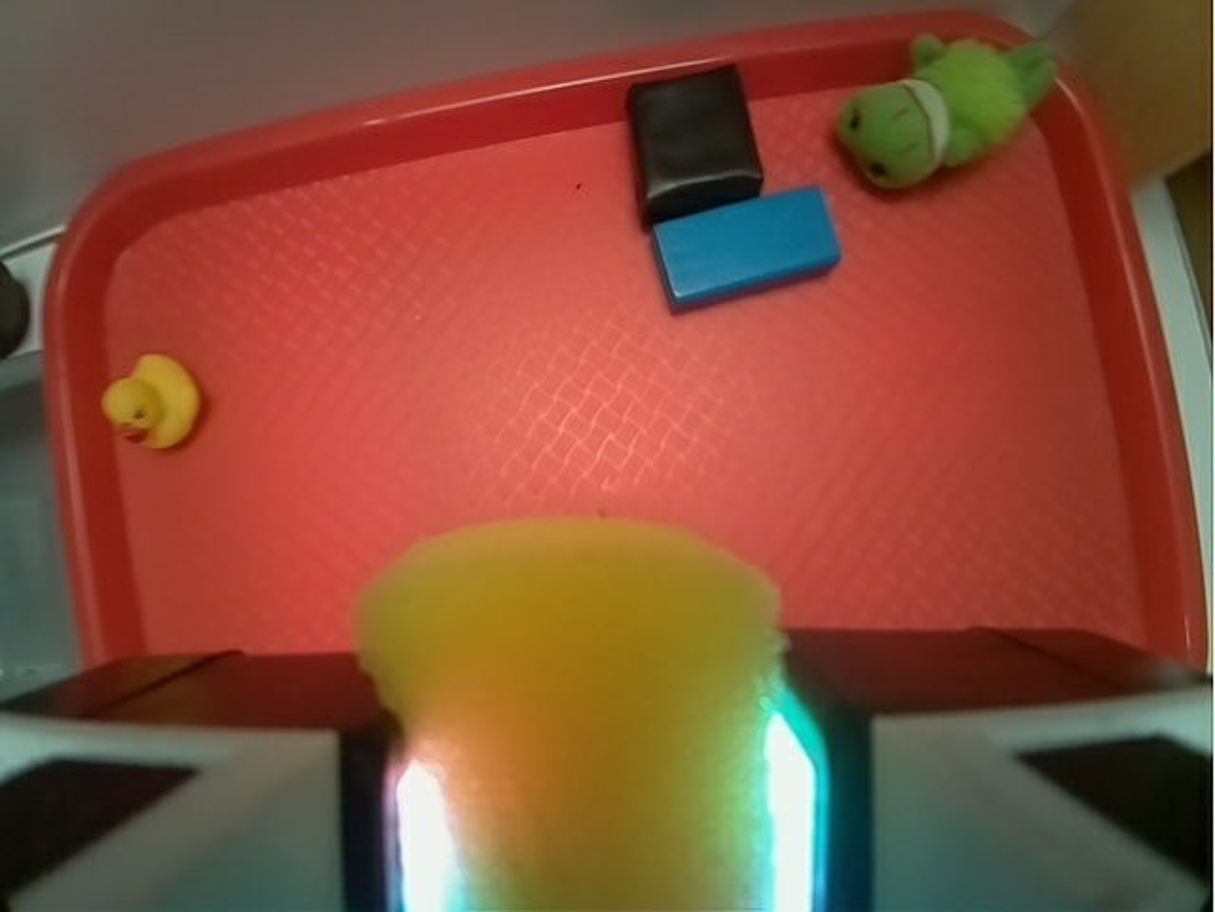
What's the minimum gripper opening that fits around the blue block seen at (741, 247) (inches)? 1.2 inches
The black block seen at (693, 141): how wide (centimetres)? Around 4.0 centimetres, I'd say.
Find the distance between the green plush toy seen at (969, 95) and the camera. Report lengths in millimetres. Roughly 199 millimetres.
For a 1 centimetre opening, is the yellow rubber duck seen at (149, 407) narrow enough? No
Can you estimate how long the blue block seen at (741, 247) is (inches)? Around 2.5 inches long.
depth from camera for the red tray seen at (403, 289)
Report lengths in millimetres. Estimated at 236 millimetres.
